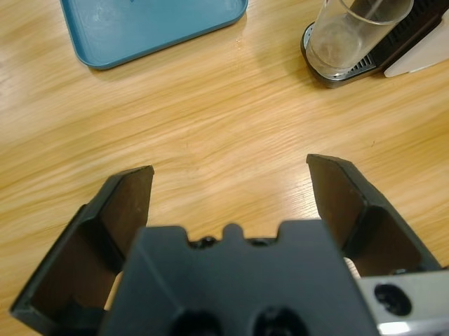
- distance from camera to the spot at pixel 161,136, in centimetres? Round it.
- 27 centimetres.
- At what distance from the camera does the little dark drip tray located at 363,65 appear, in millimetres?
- 252 millimetres.
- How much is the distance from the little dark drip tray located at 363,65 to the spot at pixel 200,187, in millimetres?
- 250 millimetres.
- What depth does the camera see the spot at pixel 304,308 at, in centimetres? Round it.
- 4 centimetres.
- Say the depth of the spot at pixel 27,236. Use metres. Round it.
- 0.25 metres.
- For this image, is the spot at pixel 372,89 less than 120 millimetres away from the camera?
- No.
